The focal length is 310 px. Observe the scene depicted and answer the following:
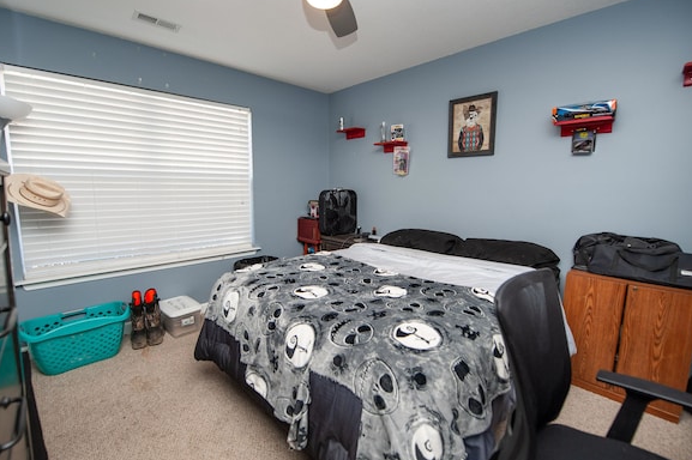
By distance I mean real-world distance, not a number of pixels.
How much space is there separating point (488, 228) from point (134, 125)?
333cm

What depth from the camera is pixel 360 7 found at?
7.11ft

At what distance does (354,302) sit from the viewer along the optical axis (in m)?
1.72

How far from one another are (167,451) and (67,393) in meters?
0.98

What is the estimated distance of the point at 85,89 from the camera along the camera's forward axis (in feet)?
8.02

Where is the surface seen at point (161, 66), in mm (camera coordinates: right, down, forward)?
(-1696, -1502, 2776)

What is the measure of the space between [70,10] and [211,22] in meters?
0.95

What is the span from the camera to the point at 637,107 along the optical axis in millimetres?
2182

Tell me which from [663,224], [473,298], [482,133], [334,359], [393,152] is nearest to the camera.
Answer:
[334,359]

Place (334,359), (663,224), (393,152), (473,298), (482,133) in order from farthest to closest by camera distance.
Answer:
(393,152) > (482,133) > (663,224) > (473,298) > (334,359)

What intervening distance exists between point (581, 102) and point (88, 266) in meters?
4.13

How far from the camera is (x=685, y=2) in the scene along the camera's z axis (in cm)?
200

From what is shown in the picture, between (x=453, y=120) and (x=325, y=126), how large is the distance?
182 cm

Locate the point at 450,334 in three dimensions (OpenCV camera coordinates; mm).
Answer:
(443, 447, 1366)

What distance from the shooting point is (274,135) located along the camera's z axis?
3687 mm

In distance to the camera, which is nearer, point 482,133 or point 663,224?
point 663,224

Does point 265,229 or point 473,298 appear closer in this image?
point 473,298

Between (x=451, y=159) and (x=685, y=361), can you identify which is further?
(x=451, y=159)

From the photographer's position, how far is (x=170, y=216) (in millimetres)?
3006

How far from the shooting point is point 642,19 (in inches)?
83.9

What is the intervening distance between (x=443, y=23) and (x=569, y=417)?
2.81 metres

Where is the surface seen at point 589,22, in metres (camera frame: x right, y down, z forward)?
(1.74, -1.50, 2.30)

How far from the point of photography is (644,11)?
6.95 ft
